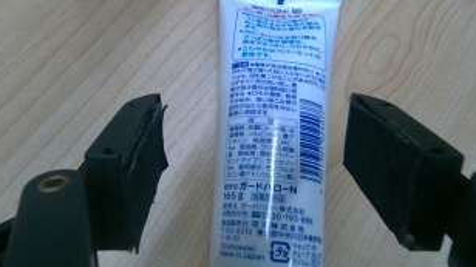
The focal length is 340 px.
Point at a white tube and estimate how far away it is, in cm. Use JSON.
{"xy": [277, 22], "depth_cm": 15.9}
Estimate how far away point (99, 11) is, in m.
0.173
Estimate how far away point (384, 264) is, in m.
0.140
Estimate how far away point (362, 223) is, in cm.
14.4
